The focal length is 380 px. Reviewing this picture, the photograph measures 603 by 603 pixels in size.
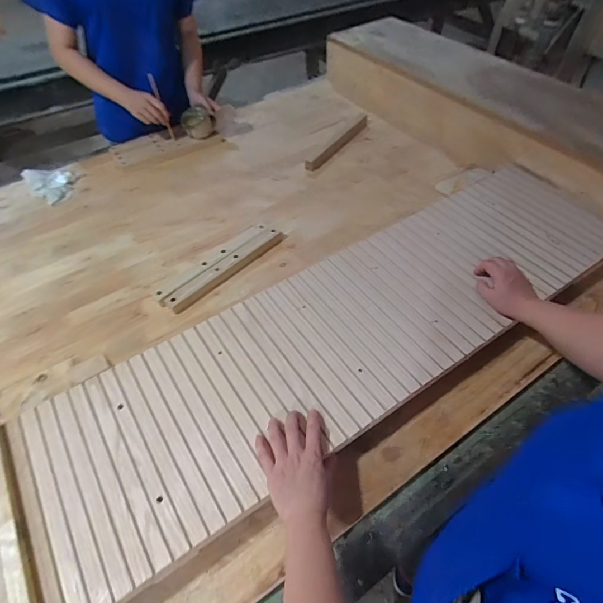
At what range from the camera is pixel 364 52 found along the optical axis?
1356 mm

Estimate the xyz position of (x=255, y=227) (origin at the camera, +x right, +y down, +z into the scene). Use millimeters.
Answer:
(-112, -176, 927)

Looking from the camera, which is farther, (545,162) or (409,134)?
(409,134)

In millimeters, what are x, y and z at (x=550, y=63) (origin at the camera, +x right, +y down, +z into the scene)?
(871, -826, 1393)

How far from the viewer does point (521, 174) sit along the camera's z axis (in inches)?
37.56

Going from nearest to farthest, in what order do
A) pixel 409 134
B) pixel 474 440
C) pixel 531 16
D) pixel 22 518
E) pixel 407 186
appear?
pixel 22 518
pixel 474 440
pixel 407 186
pixel 409 134
pixel 531 16

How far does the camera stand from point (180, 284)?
802 mm

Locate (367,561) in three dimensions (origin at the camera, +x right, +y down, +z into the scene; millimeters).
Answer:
(94, 370, 512)

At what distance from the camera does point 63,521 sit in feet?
1.528

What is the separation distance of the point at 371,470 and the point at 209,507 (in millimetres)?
251

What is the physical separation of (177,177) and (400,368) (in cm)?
82.5

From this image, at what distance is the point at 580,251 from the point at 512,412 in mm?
380

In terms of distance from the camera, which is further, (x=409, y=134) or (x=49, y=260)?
(x=409, y=134)

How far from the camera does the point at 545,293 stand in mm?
717

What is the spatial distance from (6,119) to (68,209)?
4.452ft

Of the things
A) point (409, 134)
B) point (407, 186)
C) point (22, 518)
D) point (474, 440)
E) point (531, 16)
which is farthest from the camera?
point (531, 16)

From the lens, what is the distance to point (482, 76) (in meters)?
1.081

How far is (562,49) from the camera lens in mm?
1372

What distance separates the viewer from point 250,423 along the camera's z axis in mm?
555

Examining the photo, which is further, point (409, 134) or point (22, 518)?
point (409, 134)

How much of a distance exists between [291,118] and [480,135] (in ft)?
1.981

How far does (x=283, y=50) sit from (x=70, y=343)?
2.404 m

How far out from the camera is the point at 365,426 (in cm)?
54.4
